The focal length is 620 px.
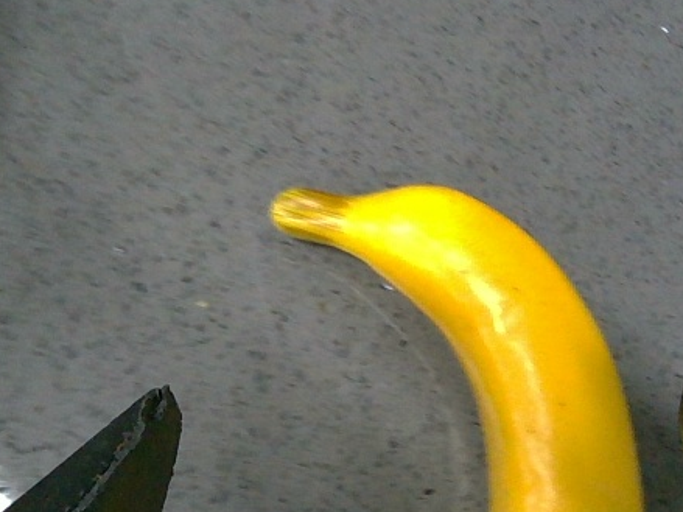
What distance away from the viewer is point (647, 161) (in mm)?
228

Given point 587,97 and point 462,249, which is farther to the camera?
point 587,97

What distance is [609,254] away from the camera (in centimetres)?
21.2

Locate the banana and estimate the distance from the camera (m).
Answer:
(532, 375), 0.157 m

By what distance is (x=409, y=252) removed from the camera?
0.175m

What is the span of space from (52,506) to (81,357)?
0.124 m

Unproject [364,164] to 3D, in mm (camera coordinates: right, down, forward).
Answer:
(8, -32, 218)

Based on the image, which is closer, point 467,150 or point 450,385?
point 450,385

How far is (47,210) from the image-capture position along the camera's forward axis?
204 millimetres

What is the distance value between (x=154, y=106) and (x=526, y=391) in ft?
0.514

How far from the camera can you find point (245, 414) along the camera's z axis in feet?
0.605

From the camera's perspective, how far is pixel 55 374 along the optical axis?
0.608 ft

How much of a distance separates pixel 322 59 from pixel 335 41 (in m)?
0.010

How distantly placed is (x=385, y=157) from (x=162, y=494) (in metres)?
0.150

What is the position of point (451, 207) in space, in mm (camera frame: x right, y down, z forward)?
(32, -14, 179)

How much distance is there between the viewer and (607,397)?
0.156 meters

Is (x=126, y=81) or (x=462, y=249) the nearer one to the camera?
(x=462, y=249)

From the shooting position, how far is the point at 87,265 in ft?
0.649
